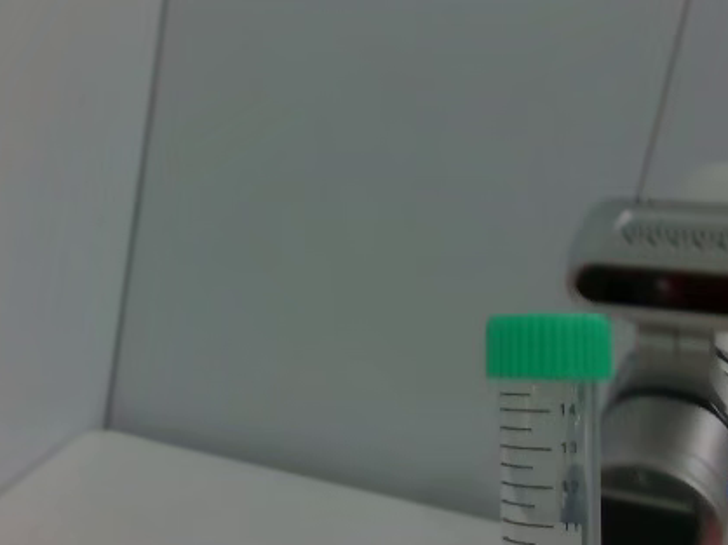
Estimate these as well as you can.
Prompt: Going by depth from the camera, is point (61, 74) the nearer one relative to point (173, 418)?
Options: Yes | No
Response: Yes

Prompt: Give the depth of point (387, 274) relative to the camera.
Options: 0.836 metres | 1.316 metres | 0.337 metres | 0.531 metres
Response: 0.836 metres

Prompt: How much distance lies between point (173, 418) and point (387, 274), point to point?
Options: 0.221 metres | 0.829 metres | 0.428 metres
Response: 0.221 metres

